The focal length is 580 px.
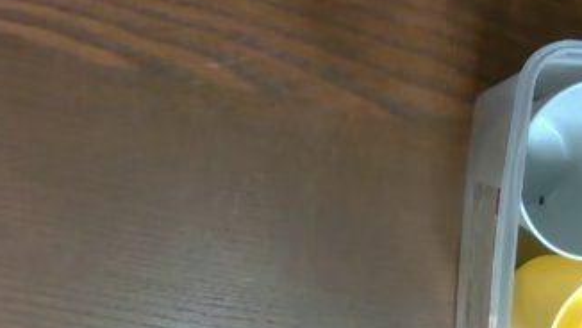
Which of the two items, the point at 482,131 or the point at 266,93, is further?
the point at 266,93

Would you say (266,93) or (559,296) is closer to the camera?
(559,296)

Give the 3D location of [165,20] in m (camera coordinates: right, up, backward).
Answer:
(-0.061, 0.072, -0.313)

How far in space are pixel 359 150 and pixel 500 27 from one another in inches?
4.12

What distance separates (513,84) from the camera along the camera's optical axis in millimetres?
229

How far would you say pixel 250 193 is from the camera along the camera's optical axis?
0.316 m

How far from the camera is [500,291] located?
217 millimetres

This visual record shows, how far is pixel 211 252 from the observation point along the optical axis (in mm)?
318

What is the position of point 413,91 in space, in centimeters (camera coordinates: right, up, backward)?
(6.7, 4.0, -31.5)

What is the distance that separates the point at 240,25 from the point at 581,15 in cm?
18.9

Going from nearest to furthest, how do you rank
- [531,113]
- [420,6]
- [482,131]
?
1. [531,113]
2. [482,131]
3. [420,6]

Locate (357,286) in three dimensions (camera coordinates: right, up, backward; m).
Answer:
(0.038, -0.068, -0.319)

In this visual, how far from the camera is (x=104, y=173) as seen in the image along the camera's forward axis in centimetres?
31.6

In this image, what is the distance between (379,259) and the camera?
0.318 m

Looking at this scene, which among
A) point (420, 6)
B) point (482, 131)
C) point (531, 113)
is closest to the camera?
point (531, 113)

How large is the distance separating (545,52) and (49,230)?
0.253 meters

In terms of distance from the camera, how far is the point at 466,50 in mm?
314

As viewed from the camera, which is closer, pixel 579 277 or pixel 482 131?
pixel 579 277

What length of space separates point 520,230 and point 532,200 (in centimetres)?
2.2

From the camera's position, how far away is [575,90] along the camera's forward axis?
235 mm

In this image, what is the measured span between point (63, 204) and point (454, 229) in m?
0.205

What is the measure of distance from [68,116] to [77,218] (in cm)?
5.1

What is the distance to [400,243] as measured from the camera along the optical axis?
0.318m
